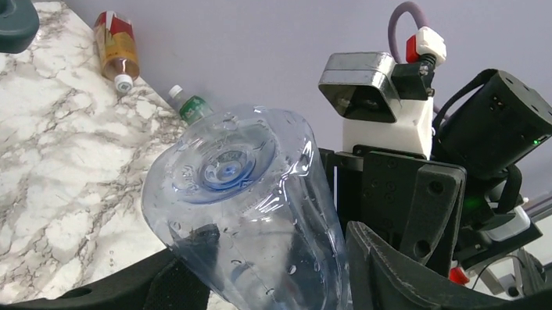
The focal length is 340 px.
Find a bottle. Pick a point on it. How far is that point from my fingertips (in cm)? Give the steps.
Where the fingertips would meet: pixel (280, 229), depth ~ 14.9 cm
Bottle: pixel (112, 26), depth ~ 66.8 cm
Forward = object depth - fingertip depth = 66.8 - 14.9 = 51.9 cm
Right of the fingertips ~ -36.0 cm
Down from the fingertips ~ -33.8 cm
Straight-line distance = sqrt(forward**2 + right**2 + down**2) = sqrt(51.9**2 + (-36.0)**2 + (-33.8)**2) = 71.6 cm
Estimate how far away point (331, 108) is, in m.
0.75
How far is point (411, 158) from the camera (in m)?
0.20
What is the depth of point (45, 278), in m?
0.40
